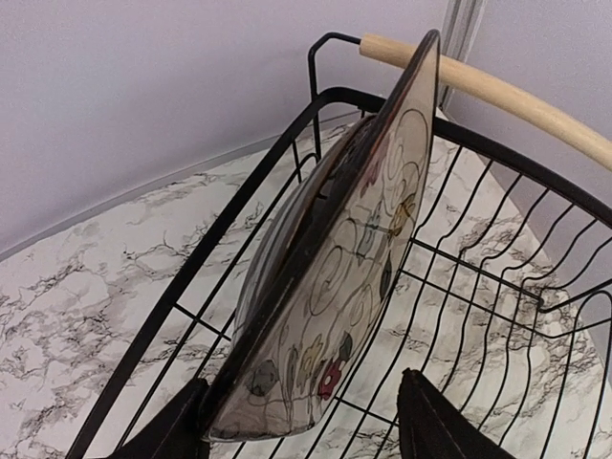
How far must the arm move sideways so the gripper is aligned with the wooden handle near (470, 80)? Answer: 10.9 cm right to line up with the wooden handle near (470, 80).
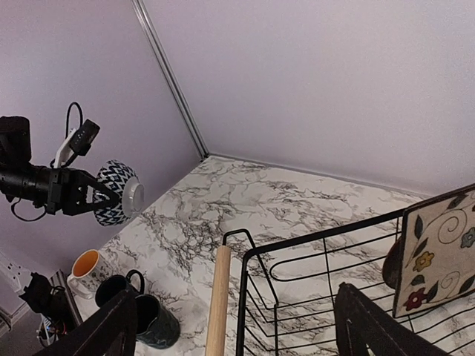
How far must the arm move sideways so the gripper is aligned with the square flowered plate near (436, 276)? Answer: 28.7 cm right to line up with the square flowered plate near (436, 276).
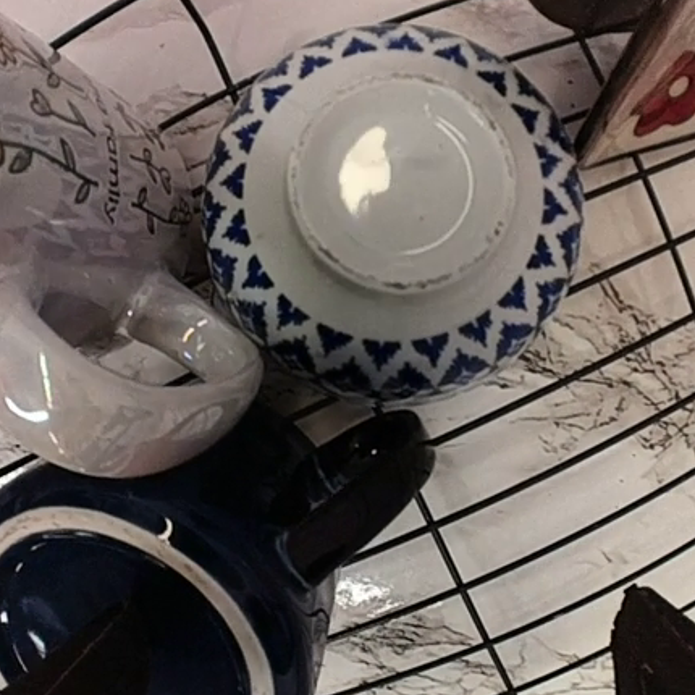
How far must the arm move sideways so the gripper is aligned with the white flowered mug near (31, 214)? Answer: 5.7 cm left to line up with the white flowered mug near (31, 214).
